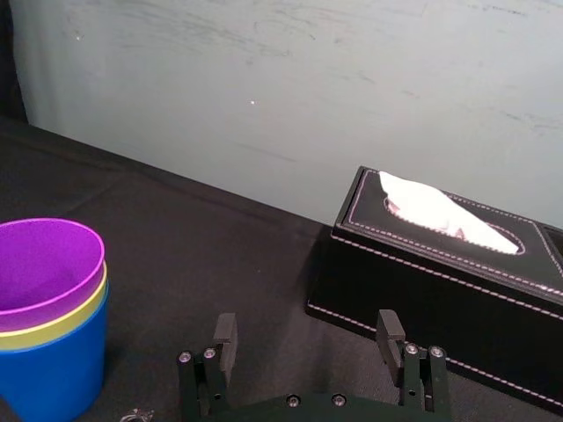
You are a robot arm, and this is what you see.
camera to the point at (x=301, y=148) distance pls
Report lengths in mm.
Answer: 656mm
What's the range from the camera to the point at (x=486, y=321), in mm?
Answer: 243mm
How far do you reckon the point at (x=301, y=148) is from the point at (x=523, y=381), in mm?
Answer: 495mm
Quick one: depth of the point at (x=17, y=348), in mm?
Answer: 142mm
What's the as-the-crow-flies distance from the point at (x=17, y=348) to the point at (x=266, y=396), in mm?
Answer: 149mm
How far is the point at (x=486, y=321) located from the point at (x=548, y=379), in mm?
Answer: 66mm
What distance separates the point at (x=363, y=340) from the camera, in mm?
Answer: 286mm
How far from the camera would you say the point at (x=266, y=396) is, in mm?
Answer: 232mm
